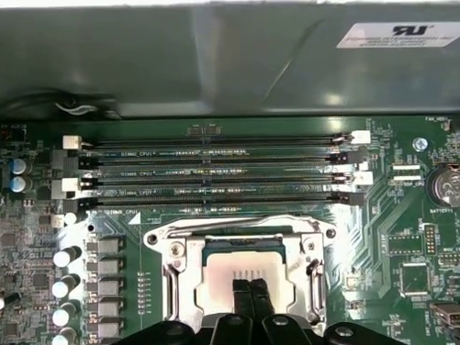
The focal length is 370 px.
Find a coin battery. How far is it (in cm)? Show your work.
Position in the image: (449, 186)
Edge pixels: (449, 164), (449, 206)
Span in the image = 206 - 164 = 42 px
Physical span ≈ 2.2 cm
Distance = focal length × physical span / span in the image = 370 × 2.2 / 42 = 19.4 cm
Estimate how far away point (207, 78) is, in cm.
13.2
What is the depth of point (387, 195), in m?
0.196
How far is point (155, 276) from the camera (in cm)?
18.8
